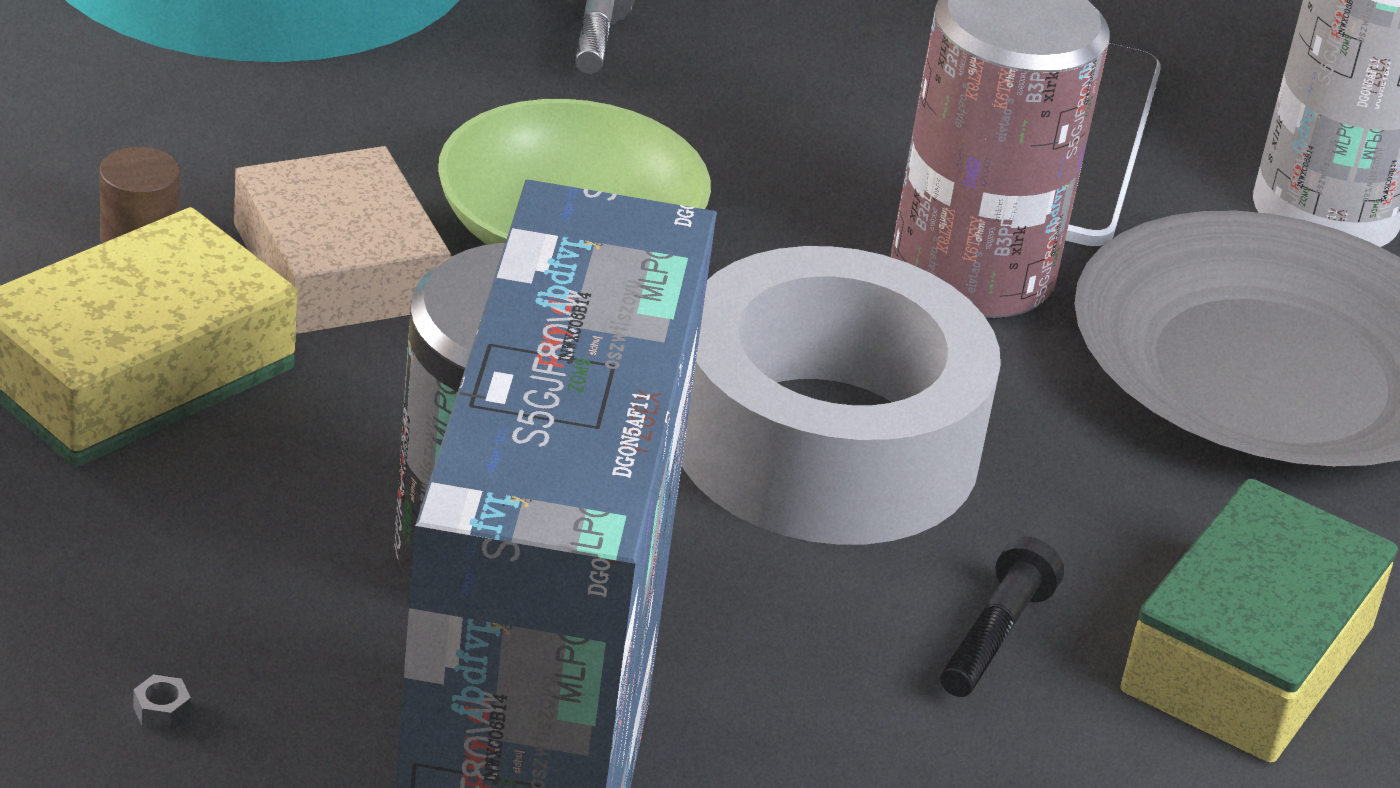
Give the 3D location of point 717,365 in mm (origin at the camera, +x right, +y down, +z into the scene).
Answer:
(6, -10, 1156)

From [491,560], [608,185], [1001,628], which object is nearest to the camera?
[491,560]

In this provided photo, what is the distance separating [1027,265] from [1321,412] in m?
0.125

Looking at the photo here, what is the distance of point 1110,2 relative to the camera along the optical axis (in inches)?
58.22

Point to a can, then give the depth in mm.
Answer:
(1000, 146), 1222 mm

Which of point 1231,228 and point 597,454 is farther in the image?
point 1231,228

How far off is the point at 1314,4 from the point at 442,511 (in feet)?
1.896

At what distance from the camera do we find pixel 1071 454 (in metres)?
1.217

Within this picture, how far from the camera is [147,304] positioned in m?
1.165

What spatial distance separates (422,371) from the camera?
1062mm

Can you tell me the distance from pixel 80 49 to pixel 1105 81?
1.424 feet

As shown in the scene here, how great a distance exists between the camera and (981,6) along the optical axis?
4.019ft

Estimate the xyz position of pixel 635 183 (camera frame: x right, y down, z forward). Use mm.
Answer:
(-26, -84, 1310)

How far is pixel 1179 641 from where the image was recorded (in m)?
1.091

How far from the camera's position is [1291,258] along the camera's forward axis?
1309mm

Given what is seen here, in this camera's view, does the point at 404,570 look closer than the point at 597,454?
No

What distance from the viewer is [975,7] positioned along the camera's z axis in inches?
48.18

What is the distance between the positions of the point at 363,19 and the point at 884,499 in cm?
35.5

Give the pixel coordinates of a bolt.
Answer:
(596, 29)
